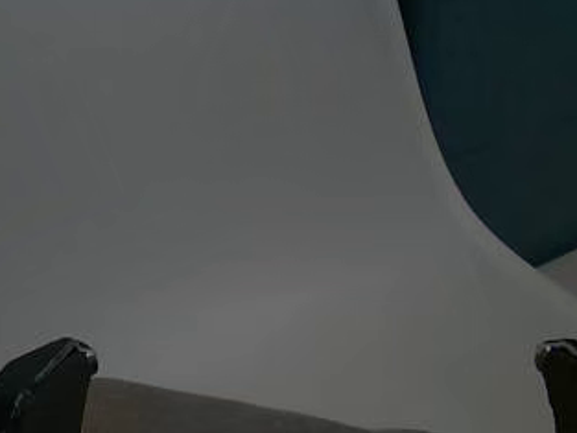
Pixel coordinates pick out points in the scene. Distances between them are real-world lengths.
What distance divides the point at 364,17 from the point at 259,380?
252 mm

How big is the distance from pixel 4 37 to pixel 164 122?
10.3 centimetres

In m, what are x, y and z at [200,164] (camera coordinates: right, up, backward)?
(-0.056, 0.032, -0.478)

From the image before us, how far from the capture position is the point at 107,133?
44.3cm

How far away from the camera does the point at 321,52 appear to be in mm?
509

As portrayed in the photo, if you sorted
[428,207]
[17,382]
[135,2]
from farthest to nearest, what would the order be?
[428,207] > [135,2] > [17,382]

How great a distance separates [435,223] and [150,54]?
0.24m

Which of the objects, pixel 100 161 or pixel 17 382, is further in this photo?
pixel 100 161

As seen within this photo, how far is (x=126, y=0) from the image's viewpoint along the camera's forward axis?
0.44 meters

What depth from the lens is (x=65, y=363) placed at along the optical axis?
3.77 inches

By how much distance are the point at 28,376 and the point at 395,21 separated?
18.95 inches

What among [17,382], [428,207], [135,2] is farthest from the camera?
[428,207]

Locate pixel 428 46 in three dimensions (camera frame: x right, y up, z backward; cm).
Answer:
(9.7, 11.7, -53.7)

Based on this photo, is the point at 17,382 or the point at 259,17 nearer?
the point at 17,382

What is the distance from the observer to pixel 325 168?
20.60 inches

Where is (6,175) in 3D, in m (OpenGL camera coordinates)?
(-0.156, 0.022, -0.413)

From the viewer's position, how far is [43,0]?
411 mm

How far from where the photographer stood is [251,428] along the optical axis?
0.30 meters

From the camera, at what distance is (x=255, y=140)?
0.49 m

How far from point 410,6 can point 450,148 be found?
105mm

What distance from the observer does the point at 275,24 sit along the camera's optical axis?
48.8cm

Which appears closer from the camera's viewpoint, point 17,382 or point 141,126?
point 17,382

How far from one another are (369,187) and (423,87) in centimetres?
8.1
